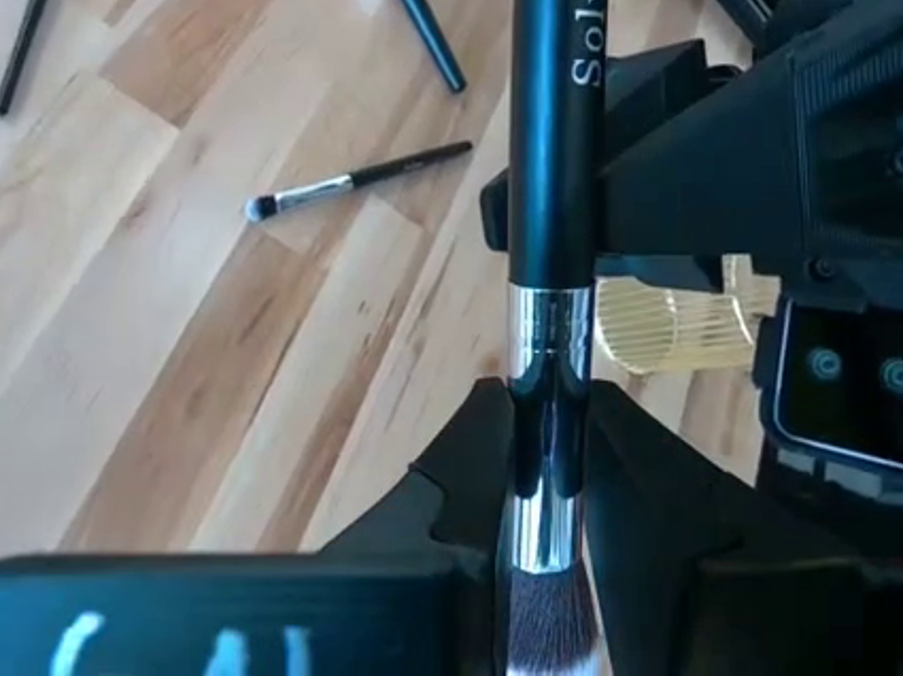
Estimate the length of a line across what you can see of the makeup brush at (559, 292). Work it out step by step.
True span ≈ 1.1 cm
Endpoints: (510, 292), (590, 293)
Span in pixels = √((590 - 510)² + (293 - 292)²) = 80 px
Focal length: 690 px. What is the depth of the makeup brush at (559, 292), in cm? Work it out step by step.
Distance = focal length × true span / span in pixels = 690 × 1.1 / 80 = 9.5 cm
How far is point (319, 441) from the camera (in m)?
0.318
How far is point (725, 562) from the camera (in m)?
0.057
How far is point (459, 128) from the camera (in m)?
0.395
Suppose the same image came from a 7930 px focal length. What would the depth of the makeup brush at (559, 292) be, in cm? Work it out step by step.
Distance = focal length × true span / span in pixels = 7930 × 1.1 / 80 = 109.0 cm
